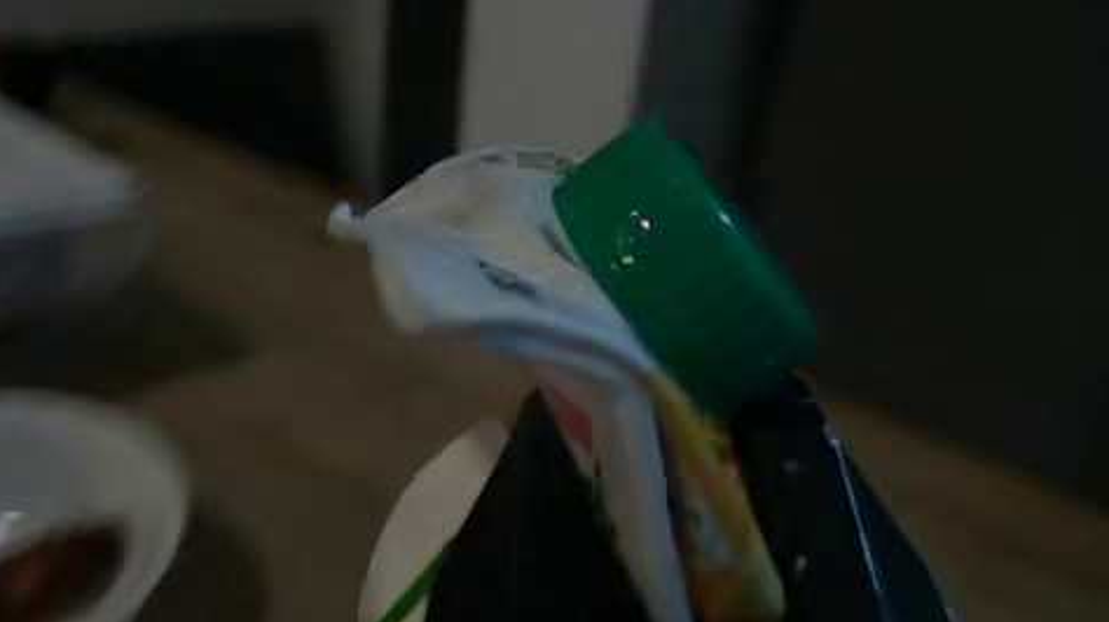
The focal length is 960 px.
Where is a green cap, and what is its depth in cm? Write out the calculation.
Pixel: (684, 258)
Edge pixels: (594, 153), (773, 384)
Size in pixels = sqrt((773 - 594)^2 + (384 - 153)^2) = 292 px
True size ≈ 2.5 cm
Distance = focal length * true size / size in pixels = 960 * 2.5 / 292 = 8.2 cm
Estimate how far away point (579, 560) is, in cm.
6.5
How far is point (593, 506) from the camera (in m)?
0.071
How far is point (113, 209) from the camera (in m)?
0.460
